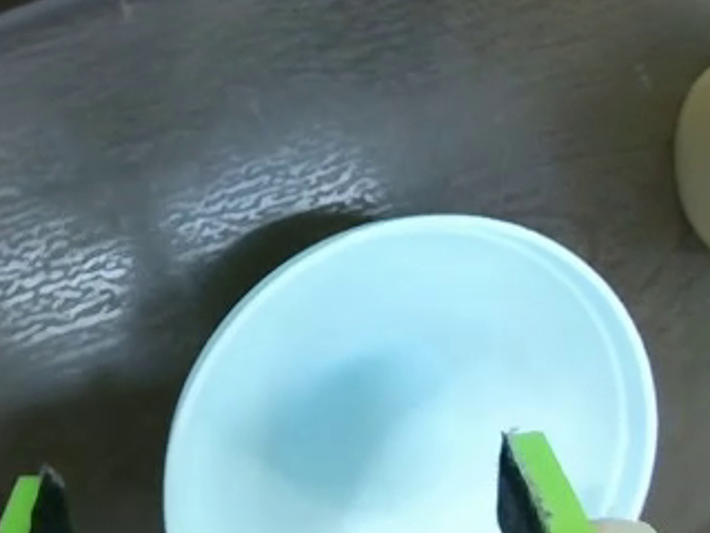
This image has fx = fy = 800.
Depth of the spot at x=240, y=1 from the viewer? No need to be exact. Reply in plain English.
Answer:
0.20 metres.
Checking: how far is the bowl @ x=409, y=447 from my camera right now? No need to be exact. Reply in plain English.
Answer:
It's about 0.18 metres away.
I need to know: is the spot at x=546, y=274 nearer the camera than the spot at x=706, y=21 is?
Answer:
yep
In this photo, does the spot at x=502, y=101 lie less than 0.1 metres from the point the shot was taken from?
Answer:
nope
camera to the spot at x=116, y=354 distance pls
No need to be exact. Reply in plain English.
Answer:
0.20 metres.
